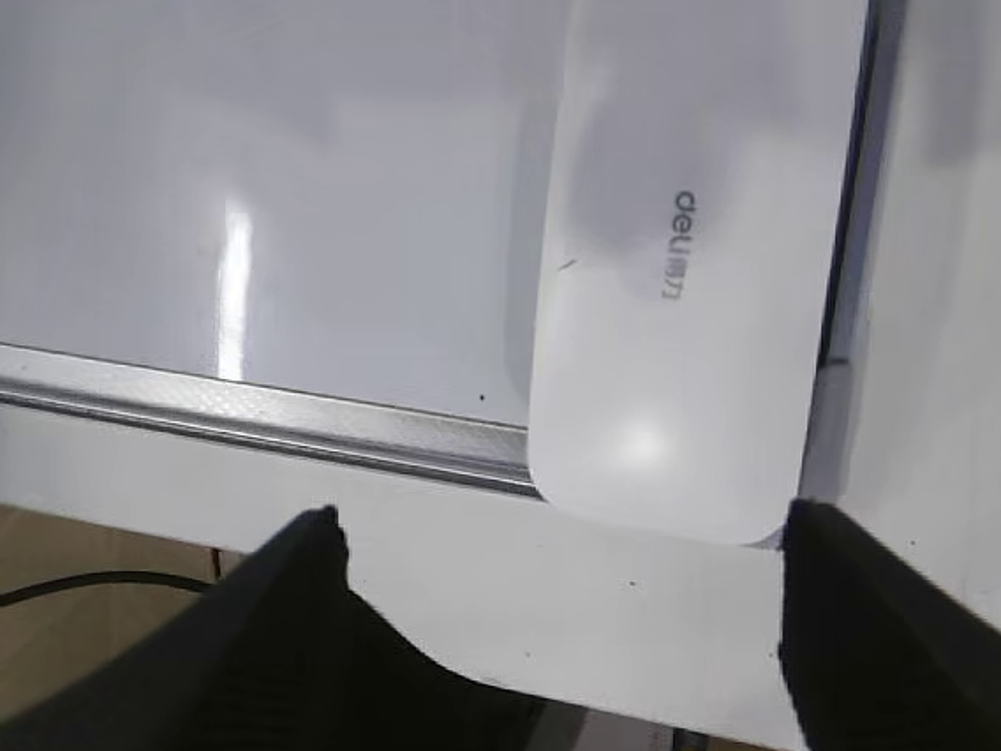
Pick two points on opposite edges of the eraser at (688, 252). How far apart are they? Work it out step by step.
Actual span: about 6.1 cm
Endpoints: (545, 234), (829, 271)
Apparent span = sqrt((829 - 545)^2 + (271 - 234)^2) = 286 px
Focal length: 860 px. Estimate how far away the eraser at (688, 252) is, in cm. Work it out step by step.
Depth = focal length * actual span / apparent span = 860 * 6.1 / 286 = 18.3 cm
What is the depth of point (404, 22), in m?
0.23
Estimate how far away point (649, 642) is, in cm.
24.3
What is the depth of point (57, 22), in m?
0.25
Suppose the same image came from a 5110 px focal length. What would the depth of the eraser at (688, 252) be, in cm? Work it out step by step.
Depth = focal length * actual span / apparent span = 5110 * 6.1 / 286 = 109.0 cm
